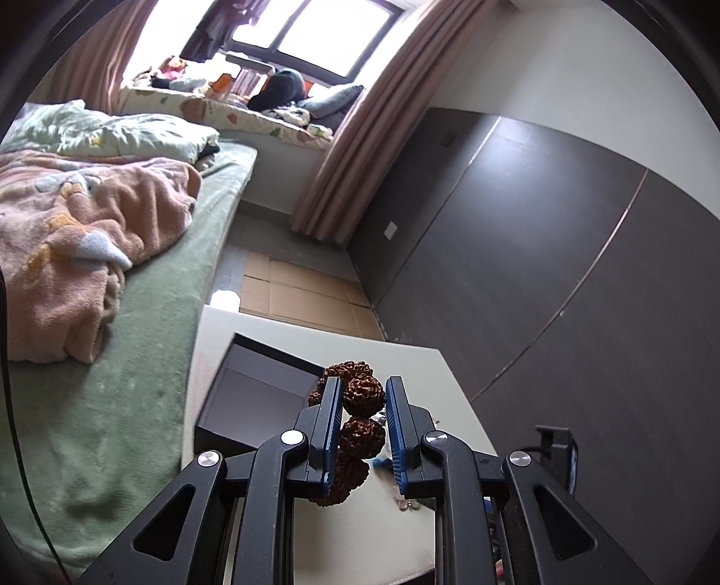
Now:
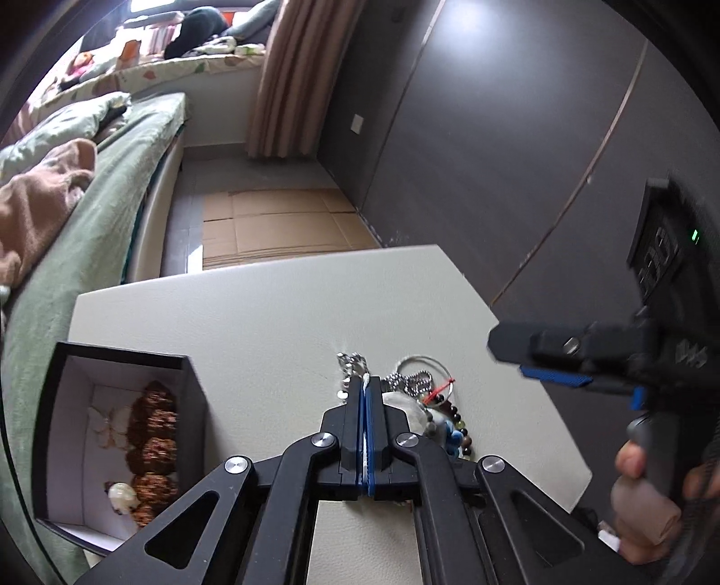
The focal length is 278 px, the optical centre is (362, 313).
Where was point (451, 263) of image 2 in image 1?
[444, 362]
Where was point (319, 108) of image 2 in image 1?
[361, 205]
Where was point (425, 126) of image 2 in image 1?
[446, 250]
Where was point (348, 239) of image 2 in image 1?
[360, 329]
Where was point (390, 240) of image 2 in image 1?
[395, 338]
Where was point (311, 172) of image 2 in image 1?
[340, 261]
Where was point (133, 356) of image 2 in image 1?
[291, 358]
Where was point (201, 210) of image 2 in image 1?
[243, 264]
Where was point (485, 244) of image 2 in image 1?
[472, 355]
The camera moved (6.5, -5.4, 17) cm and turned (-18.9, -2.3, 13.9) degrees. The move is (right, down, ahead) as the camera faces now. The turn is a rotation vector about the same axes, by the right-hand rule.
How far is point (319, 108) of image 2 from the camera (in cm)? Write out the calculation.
Same point in image 1: (361, 205)
Lens distortion: too large to triangulate
Depth by eye ≈ 119.8 cm
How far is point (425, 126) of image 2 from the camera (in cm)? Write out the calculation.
Same point in image 1: (446, 250)
Lens distortion: too large to triangulate
Depth by eye ≈ 74.3 cm
